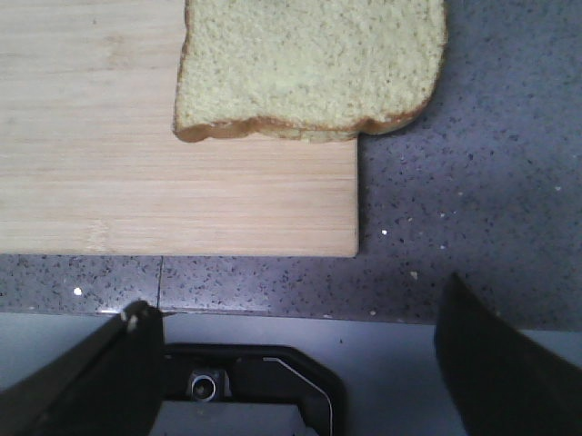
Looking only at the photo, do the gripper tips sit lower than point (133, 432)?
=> No.
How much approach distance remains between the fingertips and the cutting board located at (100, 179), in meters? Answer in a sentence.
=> The along-axis distance from the fingertips to the cutting board located at (100, 179) works out to 0.148 m.
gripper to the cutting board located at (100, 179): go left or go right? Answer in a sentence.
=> With respect to the fingers, the cutting board located at (100, 179) is located on the left.
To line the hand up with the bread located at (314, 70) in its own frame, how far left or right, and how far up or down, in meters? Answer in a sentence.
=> Aligning the claw with the bread located at (314, 70) in the gripper's frame takes 0.010 m to the right and 0.056 m up.
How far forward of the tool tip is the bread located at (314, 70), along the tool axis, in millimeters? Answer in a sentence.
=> Along the gripper's pointing direction, the bread located at (314, 70) lies ahead of the fingertips by 150 mm.
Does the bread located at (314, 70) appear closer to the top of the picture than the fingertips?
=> Yes.
